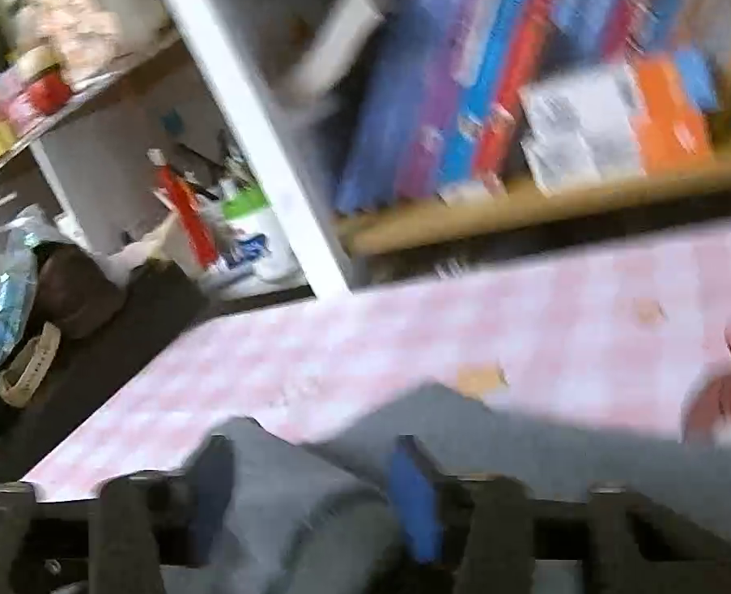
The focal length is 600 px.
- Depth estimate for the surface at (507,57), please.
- Somewhere near 0.477 meters.
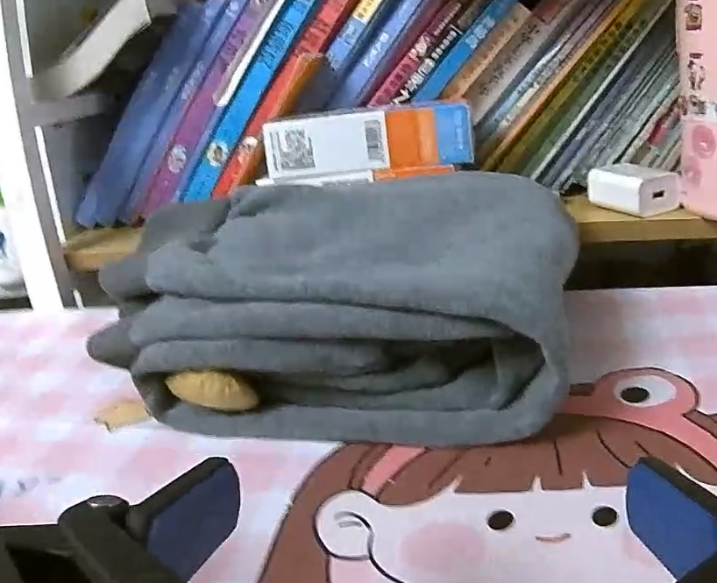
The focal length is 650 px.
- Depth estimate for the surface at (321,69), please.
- Somewhere near 0.489 meters.
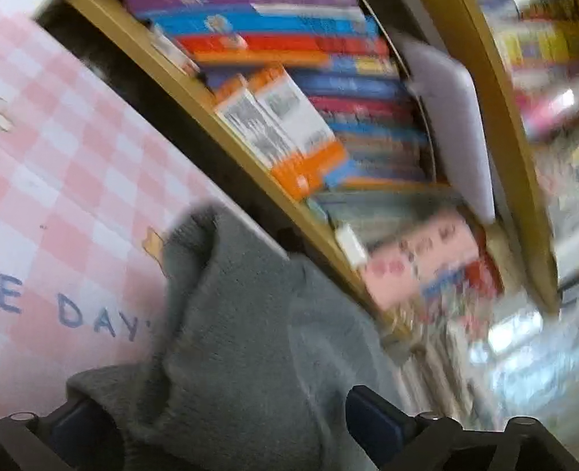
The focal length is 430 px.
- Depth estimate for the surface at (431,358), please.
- Somewhere near 0.660 meters.
